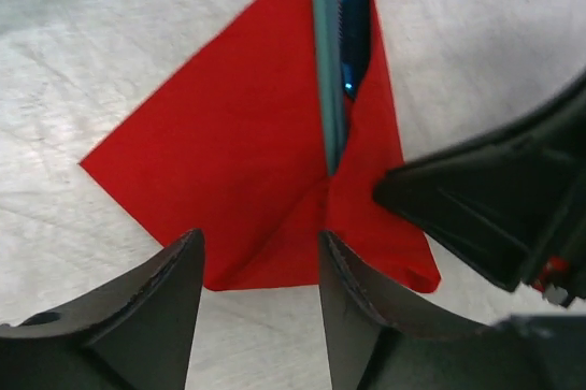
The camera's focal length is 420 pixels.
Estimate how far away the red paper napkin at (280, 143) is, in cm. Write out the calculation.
Physical span ≈ 18.4 cm
Edge pixels: (197, 54), (418, 291)
Span in the image = √((418 - 197)² + (291 - 54)²) = 324 px
Depth = focal length · physical span / span in the image = 420 · 18.4 / 324 = 23.9 cm
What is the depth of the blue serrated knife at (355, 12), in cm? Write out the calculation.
Physical span ≈ 1.7 cm
Edge pixels: (341, 12), (369, 12)
Span in the image = 369 - 341 = 28 px
Depth = focal length · physical span / span in the image = 420 · 1.7 / 28 = 25.5 cm
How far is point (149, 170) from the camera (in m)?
0.236
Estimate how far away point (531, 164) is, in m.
0.169
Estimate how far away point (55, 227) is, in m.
0.230
